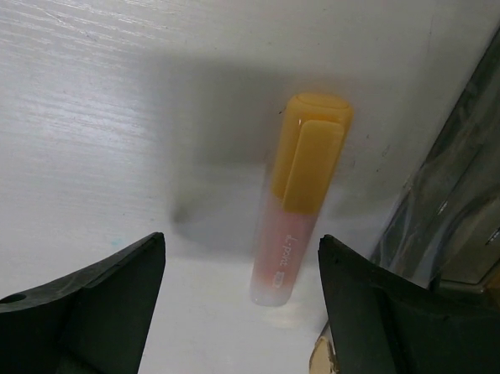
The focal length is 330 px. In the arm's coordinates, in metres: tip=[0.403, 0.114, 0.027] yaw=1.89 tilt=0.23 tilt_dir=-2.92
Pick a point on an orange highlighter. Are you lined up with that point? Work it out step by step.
Orange highlighter: pixel (301, 201)
Going straight down, the gripper lands at: (241, 223)
Error right in the image ~ 0.024 m
Error up in the image ~ 0.026 m
Image right, in the arm's axes = (cos(yaw), sin(yaw)) = (cos(1.89), sin(1.89)) = (-0.314, 0.949)
Image up, in the arm's axes = (-sin(yaw), cos(yaw)) = (-0.949, -0.314)
Move = error right * image right + error up * image up = 0.024 * (-0.314, 0.949) + 0.026 * (-0.949, -0.314) = (-0.032, 0.015) m
New position = tip + move = (0.403, 0.114) + (-0.032, 0.015) = (0.371, 0.129) m
Distance to move = sqrt((-0.032)**2 + 0.015**2) = 0.035 m
Lined up (within 0.02 m)? 0.035 >= 0.02, so no
